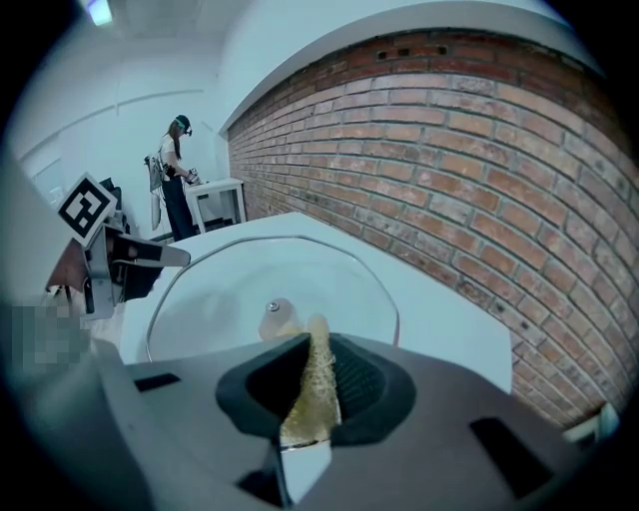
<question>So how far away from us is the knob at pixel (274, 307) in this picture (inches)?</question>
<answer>7.4in</answer>
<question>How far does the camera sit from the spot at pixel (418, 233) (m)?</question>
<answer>0.403m</answer>
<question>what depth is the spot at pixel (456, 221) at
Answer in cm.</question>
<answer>31.1cm</answer>
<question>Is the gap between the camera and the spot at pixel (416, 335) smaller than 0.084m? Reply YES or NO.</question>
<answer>NO</answer>
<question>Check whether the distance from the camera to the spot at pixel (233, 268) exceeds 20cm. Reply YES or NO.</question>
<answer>YES</answer>
